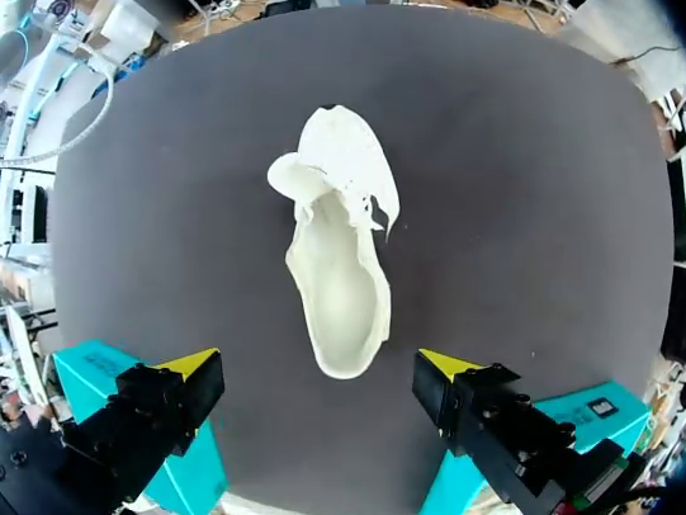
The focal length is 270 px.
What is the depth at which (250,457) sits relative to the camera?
370mm

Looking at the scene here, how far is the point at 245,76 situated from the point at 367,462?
642mm

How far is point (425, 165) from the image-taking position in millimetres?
306

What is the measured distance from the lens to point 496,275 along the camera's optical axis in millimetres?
302

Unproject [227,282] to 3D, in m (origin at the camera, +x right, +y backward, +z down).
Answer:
(-0.161, -0.350, 0.035)

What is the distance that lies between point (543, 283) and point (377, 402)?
28.2 centimetres

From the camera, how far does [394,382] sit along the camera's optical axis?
0.326 m

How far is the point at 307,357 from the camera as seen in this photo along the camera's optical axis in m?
0.341

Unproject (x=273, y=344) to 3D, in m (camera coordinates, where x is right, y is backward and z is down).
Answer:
(-0.094, -0.346, 0.120)

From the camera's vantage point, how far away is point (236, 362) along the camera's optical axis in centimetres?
35.7

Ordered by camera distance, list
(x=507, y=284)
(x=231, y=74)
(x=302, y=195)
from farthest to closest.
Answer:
(x=231, y=74), (x=507, y=284), (x=302, y=195)

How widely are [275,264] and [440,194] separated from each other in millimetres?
225

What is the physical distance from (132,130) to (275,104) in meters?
0.325

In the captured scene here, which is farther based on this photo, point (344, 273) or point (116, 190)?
point (116, 190)

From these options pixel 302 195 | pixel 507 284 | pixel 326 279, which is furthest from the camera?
pixel 507 284

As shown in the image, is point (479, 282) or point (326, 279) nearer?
point (326, 279)

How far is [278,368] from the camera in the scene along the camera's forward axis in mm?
348

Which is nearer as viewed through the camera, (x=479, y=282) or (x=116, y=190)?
(x=479, y=282)

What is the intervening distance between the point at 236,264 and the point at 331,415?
0.257 metres

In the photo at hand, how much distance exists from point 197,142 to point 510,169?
45.5 cm

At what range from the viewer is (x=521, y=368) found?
0.300 m

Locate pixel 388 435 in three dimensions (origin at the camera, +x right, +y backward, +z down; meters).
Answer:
(0.073, -0.332, 0.264)

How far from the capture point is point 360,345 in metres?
0.243
